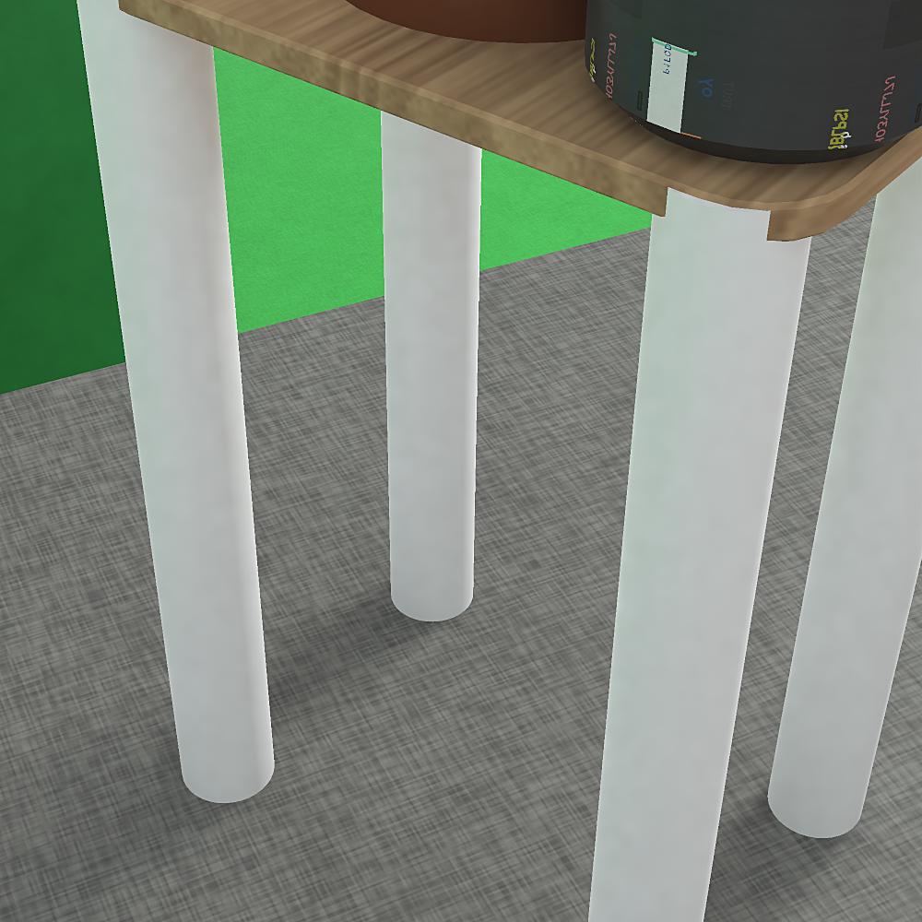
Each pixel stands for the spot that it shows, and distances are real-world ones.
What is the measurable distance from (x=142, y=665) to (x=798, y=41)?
365 millimetres

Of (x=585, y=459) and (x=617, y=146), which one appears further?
(x=585, y=459)

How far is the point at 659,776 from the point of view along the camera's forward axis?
387 millimetres

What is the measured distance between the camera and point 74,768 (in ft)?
1.79

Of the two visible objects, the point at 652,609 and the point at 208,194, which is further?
the point at 208,194

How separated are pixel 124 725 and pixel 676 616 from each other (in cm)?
26.1

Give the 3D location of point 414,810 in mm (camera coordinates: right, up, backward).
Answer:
(-14, -108, -533)

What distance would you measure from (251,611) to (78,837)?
95mm

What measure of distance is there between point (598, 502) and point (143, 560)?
0.17 m

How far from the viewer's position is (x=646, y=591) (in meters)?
0.36

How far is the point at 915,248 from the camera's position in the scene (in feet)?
1.31

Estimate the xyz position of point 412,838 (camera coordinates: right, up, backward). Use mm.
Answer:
(-15, -115, -525)

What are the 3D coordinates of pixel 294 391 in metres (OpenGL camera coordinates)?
(-0.068, 0.028, -0.704)

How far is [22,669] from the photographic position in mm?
579

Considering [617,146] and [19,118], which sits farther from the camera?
[19,118]

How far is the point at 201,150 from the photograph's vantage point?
1.311 ft

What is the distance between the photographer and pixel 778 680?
0.58 meters

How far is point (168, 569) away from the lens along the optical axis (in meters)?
0.48

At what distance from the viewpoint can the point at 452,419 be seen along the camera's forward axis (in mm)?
546

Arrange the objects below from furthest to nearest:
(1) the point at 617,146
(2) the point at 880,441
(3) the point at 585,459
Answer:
(3) the point at 585,459
(2) the point at 880,441
(1) the point at 617,146

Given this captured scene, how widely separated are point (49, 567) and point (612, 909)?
0.28m

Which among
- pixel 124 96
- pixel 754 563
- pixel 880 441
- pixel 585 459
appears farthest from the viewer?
pixel 585 459
